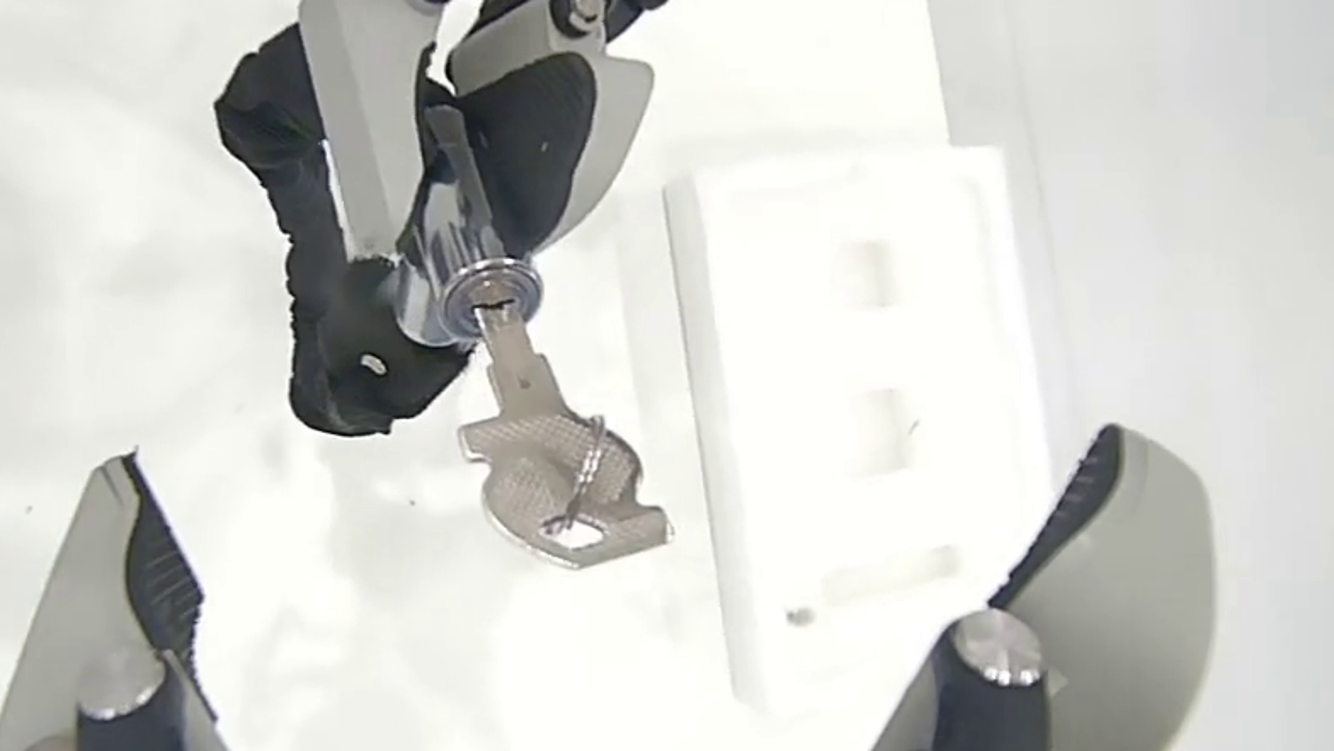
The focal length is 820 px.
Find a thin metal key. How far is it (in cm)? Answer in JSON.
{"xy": [564, 479], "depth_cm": 12.7}
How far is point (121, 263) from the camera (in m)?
0.403
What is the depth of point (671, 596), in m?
0.473
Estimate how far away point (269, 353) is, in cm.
42.0
